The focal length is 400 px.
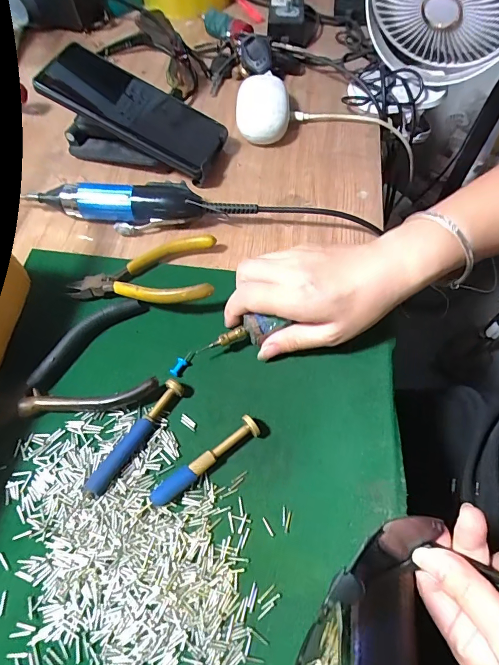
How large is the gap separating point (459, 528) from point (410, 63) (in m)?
0.498

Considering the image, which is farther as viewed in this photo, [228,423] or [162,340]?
[162,340]

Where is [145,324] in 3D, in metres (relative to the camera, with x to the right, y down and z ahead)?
(-0.082, -0.007, 0.315)

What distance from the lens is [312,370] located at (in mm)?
293

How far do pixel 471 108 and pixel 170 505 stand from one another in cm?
137.1

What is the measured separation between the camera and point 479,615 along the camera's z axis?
193 mm

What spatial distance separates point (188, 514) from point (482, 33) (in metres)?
0.518

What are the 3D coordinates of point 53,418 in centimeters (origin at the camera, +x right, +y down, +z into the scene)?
(-13.6, 5.9, 27.8)

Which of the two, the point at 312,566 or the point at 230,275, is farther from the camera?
the point at 230,275

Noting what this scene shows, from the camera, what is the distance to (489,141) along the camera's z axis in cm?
111.3

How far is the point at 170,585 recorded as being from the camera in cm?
22.7

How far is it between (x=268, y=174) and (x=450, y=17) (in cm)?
23.4

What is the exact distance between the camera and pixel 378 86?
447mm

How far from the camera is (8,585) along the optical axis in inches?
9.08

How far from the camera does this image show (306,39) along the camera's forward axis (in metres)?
0.546

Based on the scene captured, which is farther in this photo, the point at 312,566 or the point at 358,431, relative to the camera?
the point at 358,431

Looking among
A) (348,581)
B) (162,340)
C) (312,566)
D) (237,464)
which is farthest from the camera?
(162,340)

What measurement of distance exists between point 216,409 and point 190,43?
1.805ft

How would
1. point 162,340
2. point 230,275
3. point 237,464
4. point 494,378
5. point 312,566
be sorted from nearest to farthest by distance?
1. point 312,566
2. point 237,464
3. point 162,340
4. point 230,275
5. point 494,378

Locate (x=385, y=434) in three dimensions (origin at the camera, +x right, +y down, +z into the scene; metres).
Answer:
(0.092, 0.069, 0.270)

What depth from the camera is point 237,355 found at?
302 millimetres

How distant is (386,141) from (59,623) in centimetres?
52.3

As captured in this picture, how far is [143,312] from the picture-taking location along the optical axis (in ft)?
1.041
